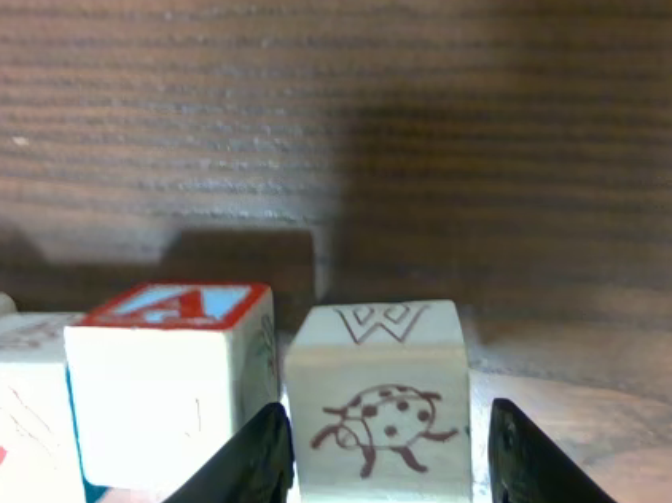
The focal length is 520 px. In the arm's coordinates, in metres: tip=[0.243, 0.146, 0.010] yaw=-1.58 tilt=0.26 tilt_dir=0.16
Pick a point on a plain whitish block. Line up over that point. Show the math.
Plain whitish block: pixel (376, 362)
Going straight down, the gripper lands at: (379, 446)
Gap right in the picture ≈ 0.000 m
Gap up in the picture ≈ 0.019 m
Picture right, in the arm's axes = (cos(yaw), sin(yaw)) = (cos(-1.58), sin(-1.58)) = (-0.009, -1.000)
Picture up, in the arm's axes = (-sin(yaw), cos(yaw)) = (1.000, -0.009)
Move = gap right · picture right + gap up · picture up = 0.000 · (-0.009, -1.000) + 0.019 · (1.000, -0.009) = (0.019, 0.000) m
Target = tip + move = (0.243, 0.146) + (0.019, 0.000) = (0.262, 0.146) m
Length of the move = √(0.019² + 0.000²) = 0.019 m
Lined up before the move (within 0.02 m)? 0.019 < 0.02, so yes
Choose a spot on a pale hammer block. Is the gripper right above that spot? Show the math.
Pale hammer block: pixel (171, 349)
Going straight down, the gripper lands at: (379, 446)
Gap right in the picture ≈ -0.034 m
Gap up in the picture ≈ 0.021 m
Picture right, in the arm's axes = (cos(yaw), sin(yaw)) = (cos(-1.58), sin(-1.58)) = (-0.009, -1.000)
Picture up, in the arm's axes = (-sin(yaw), cos(yaw)) = (1.000, -0.009)
Move = gap right · picture right + gap up · picture up = -0.034 · (-0.009, -1.000) + 0.021 · (1.000, -0.009) = (0.021, 0.034) m
Target = tip + move = (0.243, 0.146) + (0.021, 0.034) = (0.264, 0.180) m
Length of the move = √(0.021² + 0.034²) = 0.040 m
Lined up (within 0.02 m)? 0.040 ≥ 0.02, so no
